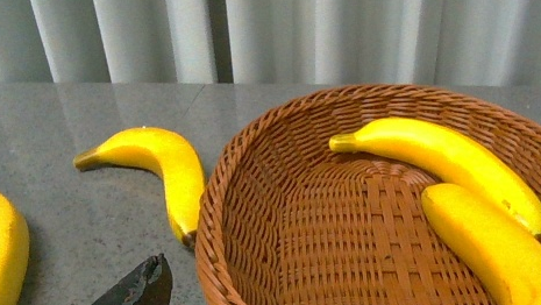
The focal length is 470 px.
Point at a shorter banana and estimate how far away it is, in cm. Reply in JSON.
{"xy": [157, 149], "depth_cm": 40.7}
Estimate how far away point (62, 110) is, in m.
0.563
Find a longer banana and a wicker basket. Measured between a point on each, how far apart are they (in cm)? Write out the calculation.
Longer banana: pixel (428, 146), depth ≈ 38.7 cm
Wicker basket: pixel (330, 282), depth ≈ 29.6 cm
Gap in the image plane ≈ 12.5 cm
Depth gap = 38.7 − 29.6 = 9.1 cm
Straight-line distance = √(gap in the image plane² + depth gap²) = √(12.5² + 9.1²) = 15.5 cm
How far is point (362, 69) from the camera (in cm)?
66.7
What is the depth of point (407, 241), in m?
0.330
